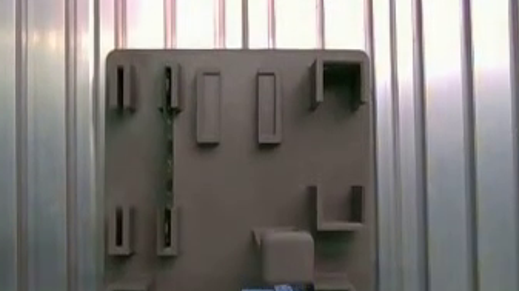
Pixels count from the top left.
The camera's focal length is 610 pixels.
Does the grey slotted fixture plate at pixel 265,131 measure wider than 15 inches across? No.
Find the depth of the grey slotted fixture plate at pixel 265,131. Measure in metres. Approximately 0.468 metres.
